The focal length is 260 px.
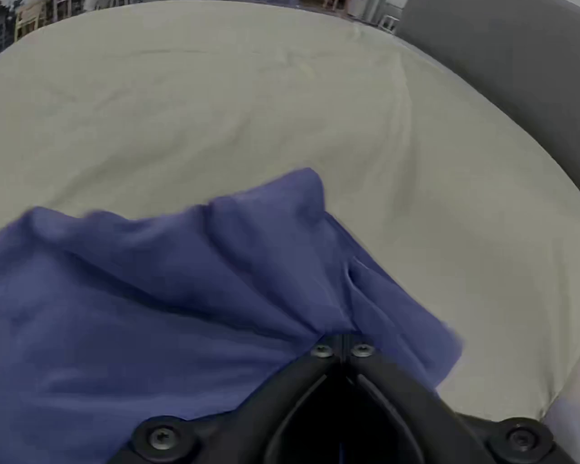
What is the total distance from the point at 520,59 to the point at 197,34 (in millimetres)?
956

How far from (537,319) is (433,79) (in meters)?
0.668

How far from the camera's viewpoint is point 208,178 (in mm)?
196

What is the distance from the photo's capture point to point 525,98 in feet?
1.641

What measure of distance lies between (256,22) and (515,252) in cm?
80.1

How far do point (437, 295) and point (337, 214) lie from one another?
0.101 metres

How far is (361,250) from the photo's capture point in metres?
0.179

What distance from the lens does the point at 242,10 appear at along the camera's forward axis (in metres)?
0.695

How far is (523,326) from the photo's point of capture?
15.9 cm

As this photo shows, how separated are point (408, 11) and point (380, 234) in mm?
1411

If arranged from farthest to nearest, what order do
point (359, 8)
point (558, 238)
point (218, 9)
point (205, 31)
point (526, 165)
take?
1. point (359, 8)
2. point (218, 9)
3. point (205, 31)
4. point (526, 165)
5. point (558, 238)

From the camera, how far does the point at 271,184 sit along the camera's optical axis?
195 mm

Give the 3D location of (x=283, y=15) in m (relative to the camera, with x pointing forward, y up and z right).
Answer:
(0.716, 0.771, -0.063)

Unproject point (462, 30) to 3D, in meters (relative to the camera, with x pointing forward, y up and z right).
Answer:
(0.649, 0.815, 0.646)

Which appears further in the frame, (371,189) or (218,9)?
(218,9)

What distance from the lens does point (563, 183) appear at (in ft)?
1.217

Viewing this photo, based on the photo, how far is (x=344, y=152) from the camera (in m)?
0.247

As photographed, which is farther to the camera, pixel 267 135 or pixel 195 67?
pixel 195 67

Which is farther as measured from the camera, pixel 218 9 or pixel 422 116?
pixel 218 9

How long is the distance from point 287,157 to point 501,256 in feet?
0.777

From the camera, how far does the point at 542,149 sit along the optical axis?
1.548ft

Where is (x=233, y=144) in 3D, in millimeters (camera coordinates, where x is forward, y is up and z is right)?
(225, 78, -53)

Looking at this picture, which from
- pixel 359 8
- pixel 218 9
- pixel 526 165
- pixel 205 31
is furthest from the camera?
pixel 359 8
